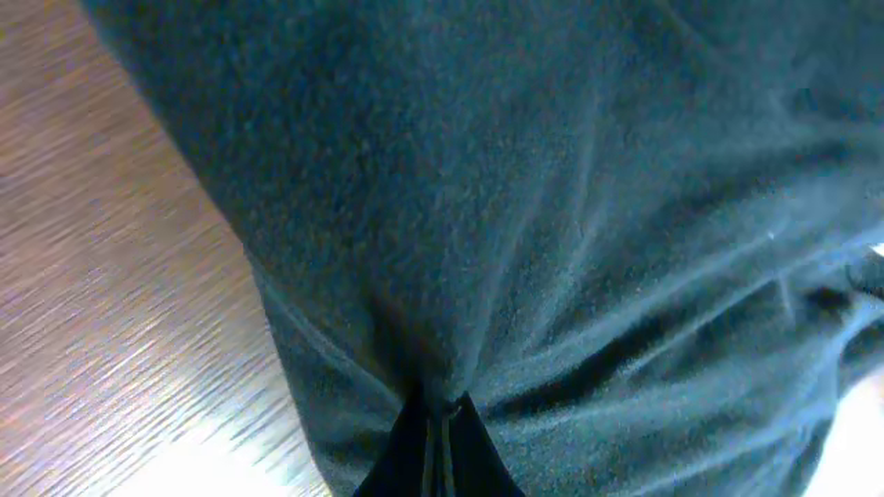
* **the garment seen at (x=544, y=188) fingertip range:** 7.8 cm
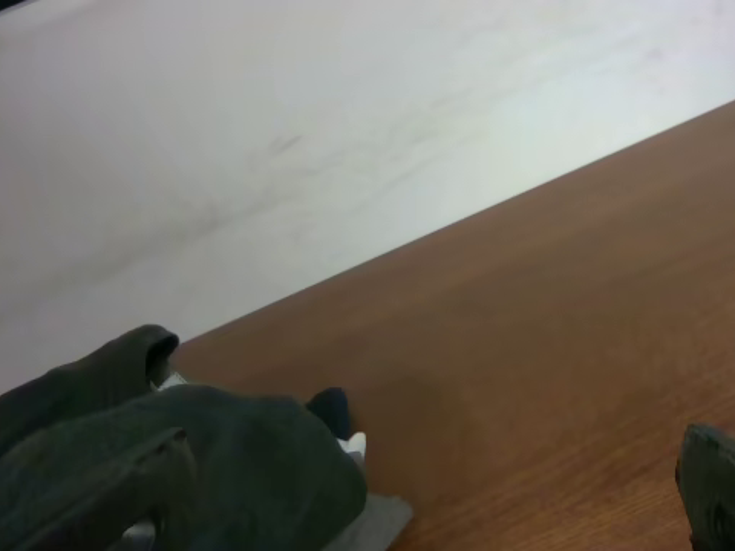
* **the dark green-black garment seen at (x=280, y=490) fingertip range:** 13.9 cm
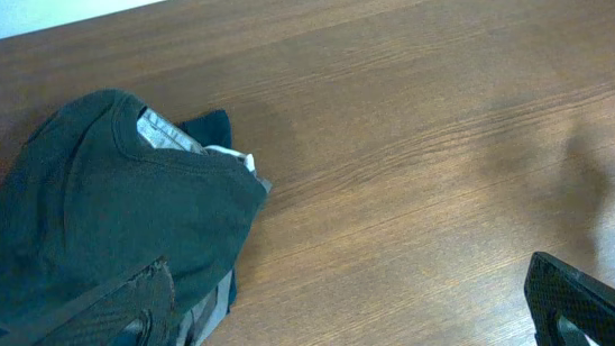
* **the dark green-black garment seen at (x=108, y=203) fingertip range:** 35.1 cm
